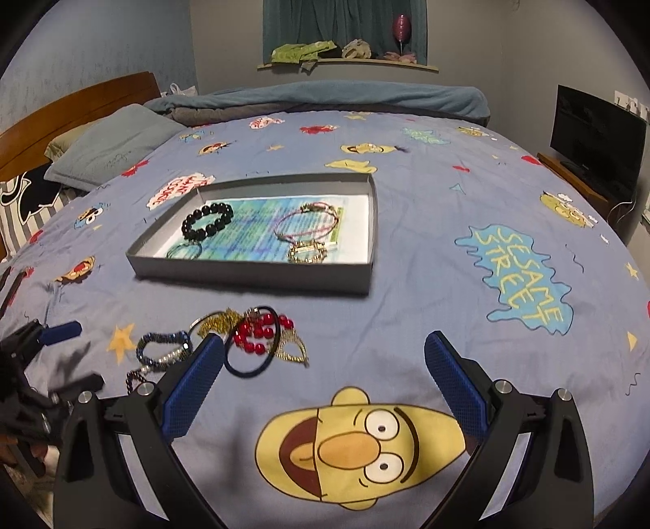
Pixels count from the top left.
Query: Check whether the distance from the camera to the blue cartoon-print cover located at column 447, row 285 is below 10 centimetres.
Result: No
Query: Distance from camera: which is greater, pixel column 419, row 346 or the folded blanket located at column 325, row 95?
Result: The folded blanket located at column 325, row 95
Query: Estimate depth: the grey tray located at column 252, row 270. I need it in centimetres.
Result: 21.2 centimetres
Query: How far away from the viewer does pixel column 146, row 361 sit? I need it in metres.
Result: 0.176 metres
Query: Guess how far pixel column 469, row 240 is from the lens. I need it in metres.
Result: 0.256 metres
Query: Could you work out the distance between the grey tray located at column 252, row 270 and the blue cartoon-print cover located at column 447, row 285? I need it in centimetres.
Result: 17.8 centimetres
